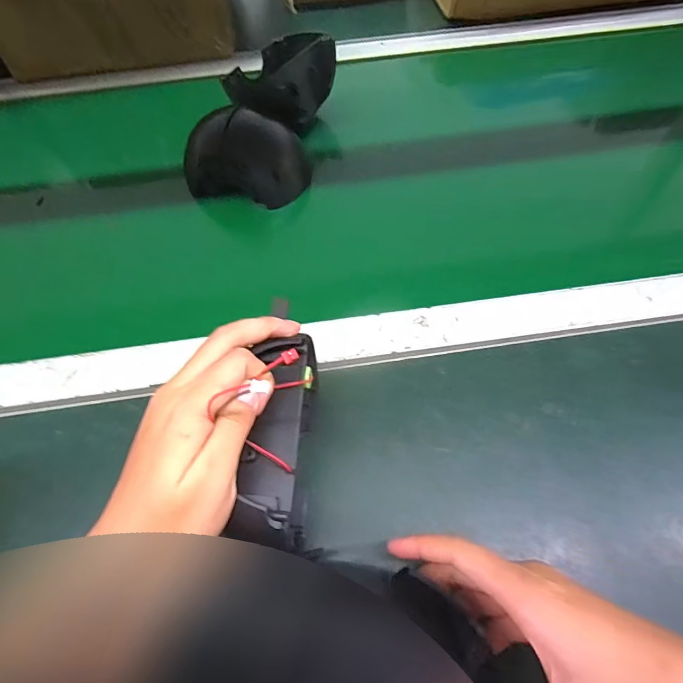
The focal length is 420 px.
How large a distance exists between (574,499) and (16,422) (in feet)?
1.363

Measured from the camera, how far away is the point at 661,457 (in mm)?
295

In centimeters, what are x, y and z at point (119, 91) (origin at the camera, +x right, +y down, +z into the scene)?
(-32.4, -36.4, 61.2)

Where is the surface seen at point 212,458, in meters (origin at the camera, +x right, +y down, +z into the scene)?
(-0.060, 0.054, 0.195)

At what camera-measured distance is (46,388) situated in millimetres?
339

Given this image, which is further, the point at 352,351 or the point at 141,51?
the point at 141,51

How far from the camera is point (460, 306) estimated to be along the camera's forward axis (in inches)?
14.21

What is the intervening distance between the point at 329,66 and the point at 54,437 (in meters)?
0.457

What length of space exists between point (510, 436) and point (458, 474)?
4.9cm

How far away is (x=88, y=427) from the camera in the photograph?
1.095ft

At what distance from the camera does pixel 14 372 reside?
13.60 inches

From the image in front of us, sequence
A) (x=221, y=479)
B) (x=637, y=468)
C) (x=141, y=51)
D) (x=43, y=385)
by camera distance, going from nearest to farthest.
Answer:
1. (x=221, y=479)
2. (x=637, y=468)
3. (x=43, y=385)
4. (x=141, y=51)

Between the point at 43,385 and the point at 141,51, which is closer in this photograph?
the point at 43,385

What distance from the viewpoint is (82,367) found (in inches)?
13.73

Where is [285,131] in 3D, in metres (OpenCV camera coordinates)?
(-0.057, -0.217, 0.433)

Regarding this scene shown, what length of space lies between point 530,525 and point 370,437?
12.0cm

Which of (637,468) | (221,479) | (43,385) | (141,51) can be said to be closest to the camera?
(221,479)

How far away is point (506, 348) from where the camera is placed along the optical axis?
1.115 ft

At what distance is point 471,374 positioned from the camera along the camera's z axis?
332mm

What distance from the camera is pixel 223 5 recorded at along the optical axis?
0.534 metres

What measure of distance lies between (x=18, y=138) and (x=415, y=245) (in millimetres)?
609

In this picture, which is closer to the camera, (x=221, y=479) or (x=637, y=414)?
(x=221, y=479)

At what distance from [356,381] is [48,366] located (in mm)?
256
